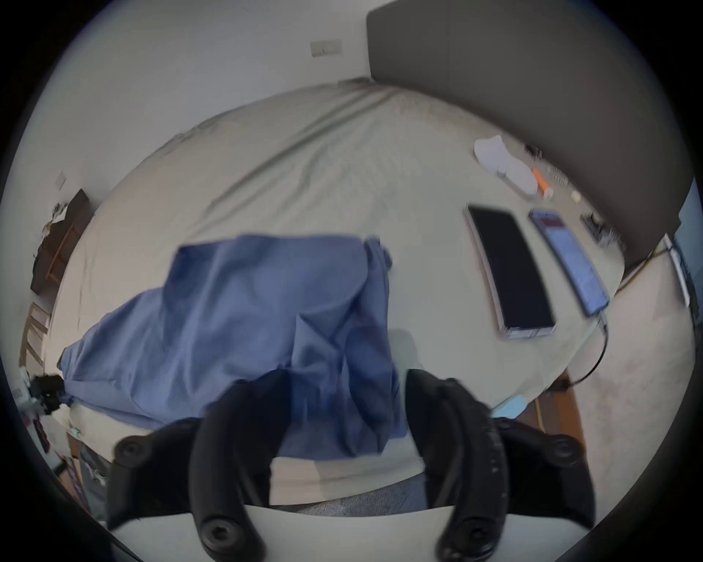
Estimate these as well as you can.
Query: What's the camera-distance offset of pixel (253, 191) beyond pixel (300, 222)?
A. 4.4 cm
B. 2.6 cm
Result: A.
Query: What's the camera-distance offset of pixel (312, 118) beyond pixel (437, 312)?
A. 55.6 cm
B. 26.5 cm
C. 12.6 cm
Result: B.
Query: What's the camera-distance offset of pixel (264, 128) beyond pixel (451, 310)?
A. 18.4 cm
B. 27.8 cm
Result: B.
Query: Tell me how far into the scene pixel (453, 150) sits, measured from the camera.
A. 29.7 cm
B. 52.0 cm
C. 90.9 cm
D. 158.8 cm
Result: A.
Query: How far is pixel (300, 222) located from pixel (312, 118)?
A. 41.3 cm
B. 27.8 cm
Result: A.
Query: Length of the straight line joining pixel (264, 128) and pixel (451, 310)?
A. 61.7 cm
B. 32.5 cm
Result: A.
